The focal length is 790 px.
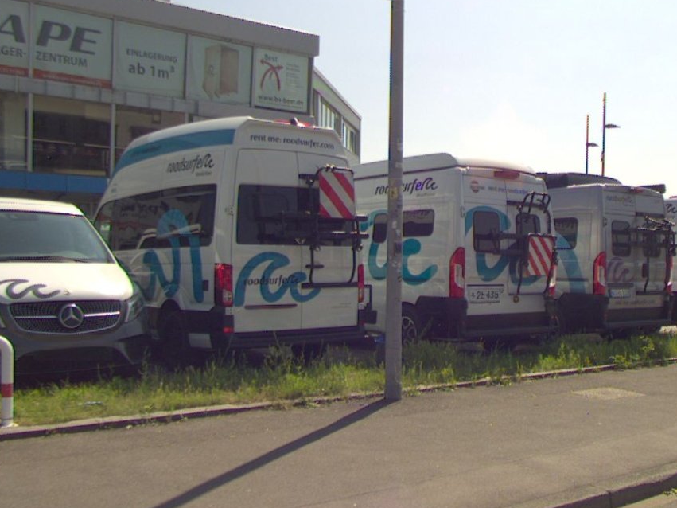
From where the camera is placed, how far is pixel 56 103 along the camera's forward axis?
32493 millimetres

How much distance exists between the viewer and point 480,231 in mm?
11969

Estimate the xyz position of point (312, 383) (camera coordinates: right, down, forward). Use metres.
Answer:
(-0.25, 1.19, 7.57)

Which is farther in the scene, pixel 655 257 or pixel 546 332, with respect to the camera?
pixel 655 257

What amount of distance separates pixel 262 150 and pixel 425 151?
2589mm

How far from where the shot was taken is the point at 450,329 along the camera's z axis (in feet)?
31.7

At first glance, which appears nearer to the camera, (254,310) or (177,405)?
(177,405)

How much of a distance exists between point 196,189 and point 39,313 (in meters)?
2.35

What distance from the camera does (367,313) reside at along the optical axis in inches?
369

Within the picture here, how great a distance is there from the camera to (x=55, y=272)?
7717 millimetres

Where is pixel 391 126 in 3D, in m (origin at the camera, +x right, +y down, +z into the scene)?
(0.53, -1.18, 7.63)

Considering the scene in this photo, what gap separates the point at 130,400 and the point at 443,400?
9.44 ft

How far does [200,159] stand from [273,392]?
2992mm

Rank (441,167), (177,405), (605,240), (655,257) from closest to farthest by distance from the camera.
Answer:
(177,405) → (441,167) → (605,240) → (655,257)

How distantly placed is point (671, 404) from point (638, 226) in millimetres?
4207

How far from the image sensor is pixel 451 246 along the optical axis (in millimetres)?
9759

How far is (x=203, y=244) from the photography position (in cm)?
880

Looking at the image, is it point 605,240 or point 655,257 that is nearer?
point 605,240

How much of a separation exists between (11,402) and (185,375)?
6.21 ft

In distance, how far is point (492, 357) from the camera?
9.43 m

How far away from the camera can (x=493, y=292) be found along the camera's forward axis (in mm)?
10115

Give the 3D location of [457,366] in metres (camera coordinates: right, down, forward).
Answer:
(1.34, 1.21, 8.74)

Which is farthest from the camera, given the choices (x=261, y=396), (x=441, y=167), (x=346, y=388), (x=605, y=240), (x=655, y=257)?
(x=655, y=257)
